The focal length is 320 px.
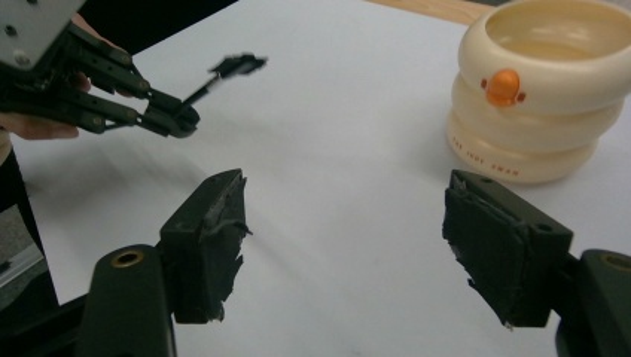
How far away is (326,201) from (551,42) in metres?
0.204

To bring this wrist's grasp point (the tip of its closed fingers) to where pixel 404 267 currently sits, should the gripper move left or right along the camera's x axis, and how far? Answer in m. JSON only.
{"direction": "right", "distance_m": 0.052}

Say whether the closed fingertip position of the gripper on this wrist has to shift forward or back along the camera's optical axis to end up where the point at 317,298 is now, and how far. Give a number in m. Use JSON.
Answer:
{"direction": "forward", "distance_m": 0.104}

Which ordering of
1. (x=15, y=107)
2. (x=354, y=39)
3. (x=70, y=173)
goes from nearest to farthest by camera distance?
(x=15, y=107) < (x=70, y=173) < (x=354, y=39)

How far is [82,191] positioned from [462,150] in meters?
0.361

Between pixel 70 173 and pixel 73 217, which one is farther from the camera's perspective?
pixel 70 173

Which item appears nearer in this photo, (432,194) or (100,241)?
(432,194)

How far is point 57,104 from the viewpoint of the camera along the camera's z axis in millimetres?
213

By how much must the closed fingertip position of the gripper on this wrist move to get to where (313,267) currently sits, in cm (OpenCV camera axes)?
(-1.0, 5.7, 11.9)

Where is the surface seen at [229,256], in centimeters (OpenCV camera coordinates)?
(-2.2, 2.0, 8.4)

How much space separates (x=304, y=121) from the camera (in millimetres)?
334

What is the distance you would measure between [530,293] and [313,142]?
0.832 feet

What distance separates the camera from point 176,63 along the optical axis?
0.469m

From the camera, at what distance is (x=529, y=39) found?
0.240 meters

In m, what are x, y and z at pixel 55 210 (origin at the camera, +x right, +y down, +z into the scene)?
(-0.256, 0.032, 0.317)

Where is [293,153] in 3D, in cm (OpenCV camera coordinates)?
(-2.0, -2.3, 30.7)

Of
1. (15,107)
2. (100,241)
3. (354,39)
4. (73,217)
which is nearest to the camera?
(15,107)

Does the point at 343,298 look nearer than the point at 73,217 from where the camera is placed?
Yes

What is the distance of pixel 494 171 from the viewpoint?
23.4cm

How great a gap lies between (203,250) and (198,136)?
1.003 ft

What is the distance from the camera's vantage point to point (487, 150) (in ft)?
0.756

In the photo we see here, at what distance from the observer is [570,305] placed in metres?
0.064

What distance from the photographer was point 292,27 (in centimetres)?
47.0

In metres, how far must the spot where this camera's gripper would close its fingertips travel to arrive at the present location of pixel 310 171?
0.177

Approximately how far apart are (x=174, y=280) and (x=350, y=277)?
16.7cm

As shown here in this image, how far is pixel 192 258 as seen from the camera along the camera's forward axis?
69 millimetres

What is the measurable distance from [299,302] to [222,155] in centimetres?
17.3
